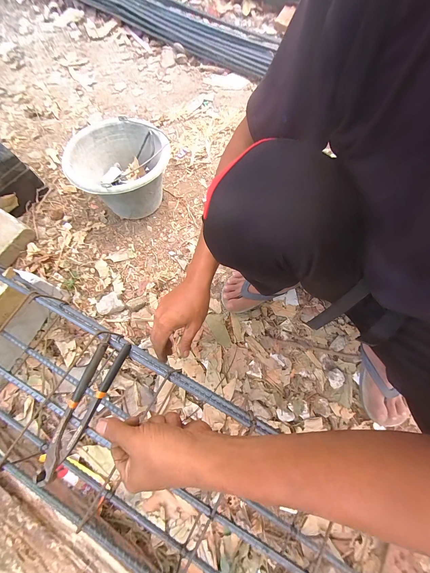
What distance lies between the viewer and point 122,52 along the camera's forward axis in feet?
2.81

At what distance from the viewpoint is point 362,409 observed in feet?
1.71

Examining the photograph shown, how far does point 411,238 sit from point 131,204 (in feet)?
1.88

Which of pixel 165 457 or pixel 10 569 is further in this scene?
pixel 10 569

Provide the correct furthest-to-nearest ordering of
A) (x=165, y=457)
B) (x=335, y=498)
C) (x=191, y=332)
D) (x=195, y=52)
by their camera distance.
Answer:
(x=195, y=52) → (x=191, y=332) → (x=165, y=457) → (x=335, y=498)

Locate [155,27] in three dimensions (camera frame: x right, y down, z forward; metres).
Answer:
(-0.215, -0.941, 0.828)

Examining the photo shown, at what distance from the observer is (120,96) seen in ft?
2.61

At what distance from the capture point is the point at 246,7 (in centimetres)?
104.6

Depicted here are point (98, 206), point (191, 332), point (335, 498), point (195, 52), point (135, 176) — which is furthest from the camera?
point (195, 52)

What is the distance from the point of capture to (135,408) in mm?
522

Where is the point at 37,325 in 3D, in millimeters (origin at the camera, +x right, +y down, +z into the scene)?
(-427, 94, 547)

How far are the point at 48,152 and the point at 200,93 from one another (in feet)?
1.85

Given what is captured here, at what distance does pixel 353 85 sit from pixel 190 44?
99.3 centimetres

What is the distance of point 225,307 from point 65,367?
0.42m

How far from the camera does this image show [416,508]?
0.17 meters

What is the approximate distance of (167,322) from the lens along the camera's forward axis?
36.2cm

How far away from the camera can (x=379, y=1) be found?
14.6 cm

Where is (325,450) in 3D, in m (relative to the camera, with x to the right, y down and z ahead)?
(0.101, 0.150, 0.209)

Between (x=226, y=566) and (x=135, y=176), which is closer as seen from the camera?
(x=226, y=566)

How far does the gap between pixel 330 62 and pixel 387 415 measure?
612 mm

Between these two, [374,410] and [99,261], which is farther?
[99,261]

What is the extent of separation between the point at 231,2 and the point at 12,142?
44.37 inches

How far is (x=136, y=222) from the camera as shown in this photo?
2.173 feet
